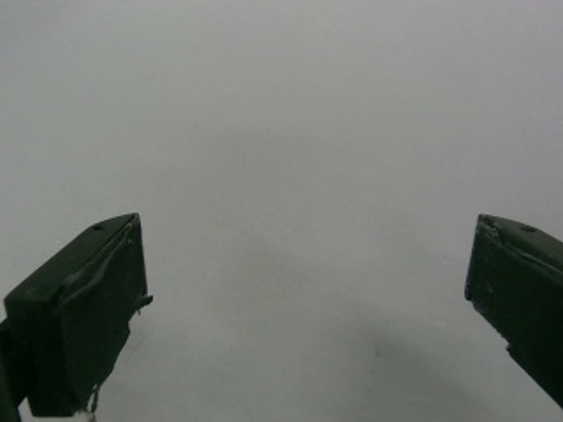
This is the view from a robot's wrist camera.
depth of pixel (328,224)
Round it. Depth: 14 centimeters.
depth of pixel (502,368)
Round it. Depth: 12 centimeters.
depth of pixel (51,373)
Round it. Depth: 6 centimeters.
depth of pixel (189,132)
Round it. Depth: 17 centimeters.
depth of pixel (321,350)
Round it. Depth: 12 centimeters.
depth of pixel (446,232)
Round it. Depth: 14 centimeters.
